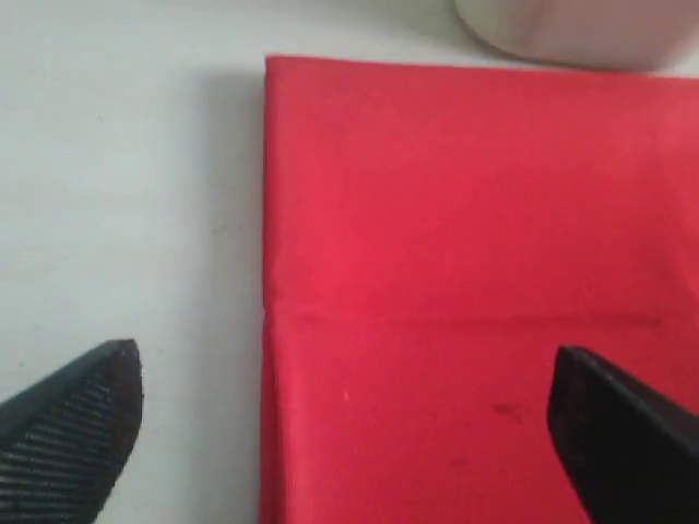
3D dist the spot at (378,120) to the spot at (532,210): 82 millimeters
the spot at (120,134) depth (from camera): 248 millimeters
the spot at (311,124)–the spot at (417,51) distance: 98 millimeters
